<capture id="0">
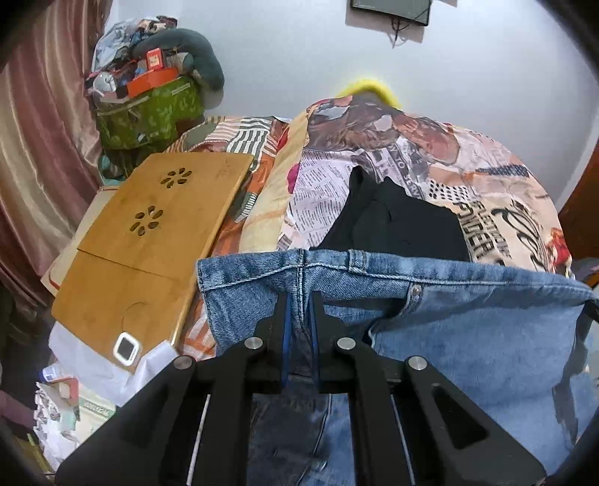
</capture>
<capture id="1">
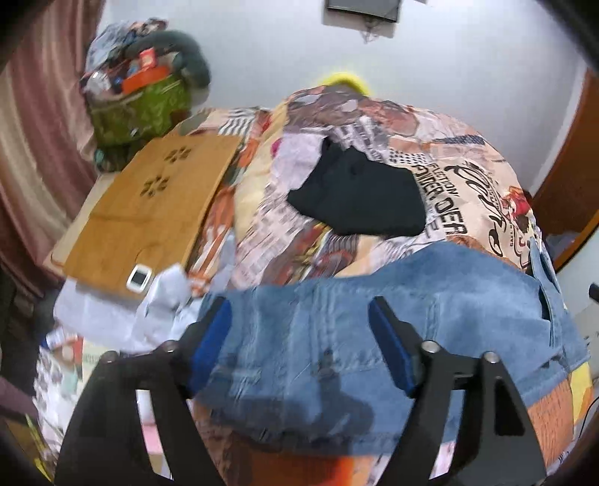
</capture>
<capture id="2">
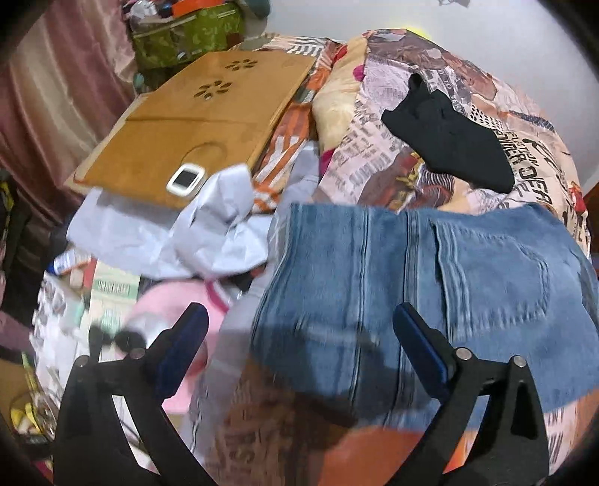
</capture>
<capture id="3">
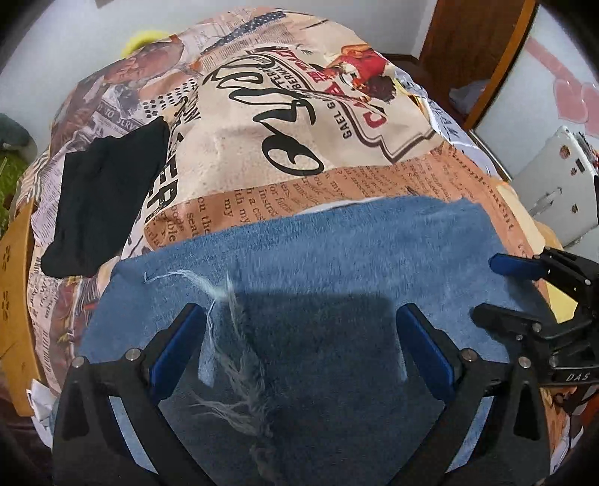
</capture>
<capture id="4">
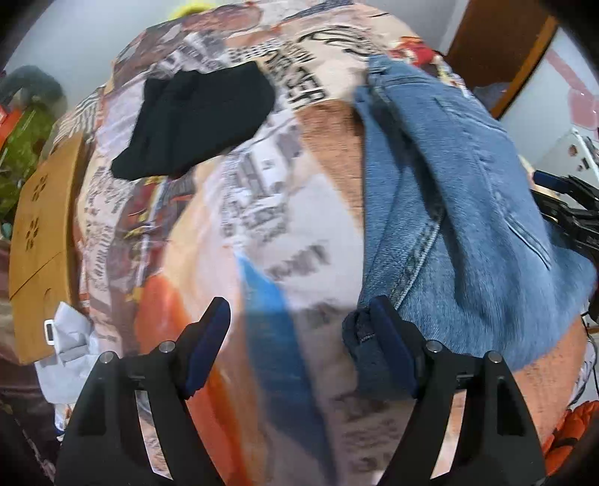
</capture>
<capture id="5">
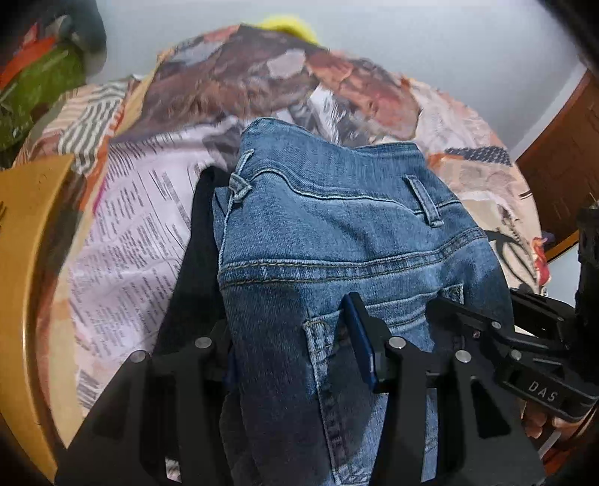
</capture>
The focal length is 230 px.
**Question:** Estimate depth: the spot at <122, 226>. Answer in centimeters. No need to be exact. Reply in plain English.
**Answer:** That's 14 centimeters.

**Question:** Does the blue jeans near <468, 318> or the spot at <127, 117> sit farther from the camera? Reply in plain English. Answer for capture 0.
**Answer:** That's the spot at <127, 117>.

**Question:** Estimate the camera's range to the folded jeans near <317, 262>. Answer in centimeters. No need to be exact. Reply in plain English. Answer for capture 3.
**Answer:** The folded jeans near <317, 262> sits about 12 centimeters away.

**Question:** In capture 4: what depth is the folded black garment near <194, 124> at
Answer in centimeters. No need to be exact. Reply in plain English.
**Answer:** Estimated at 29 centimeters.

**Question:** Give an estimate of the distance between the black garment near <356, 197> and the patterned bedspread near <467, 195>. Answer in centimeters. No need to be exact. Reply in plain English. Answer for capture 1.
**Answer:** 24 centimeters or so.

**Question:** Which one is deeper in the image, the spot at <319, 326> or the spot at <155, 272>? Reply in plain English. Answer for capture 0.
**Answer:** The spot at <155, 272>, by depth.

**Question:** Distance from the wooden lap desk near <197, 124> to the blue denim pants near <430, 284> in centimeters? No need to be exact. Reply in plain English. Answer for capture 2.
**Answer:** ~38 centimeters

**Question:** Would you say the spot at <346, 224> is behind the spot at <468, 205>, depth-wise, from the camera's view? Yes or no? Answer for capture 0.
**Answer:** no

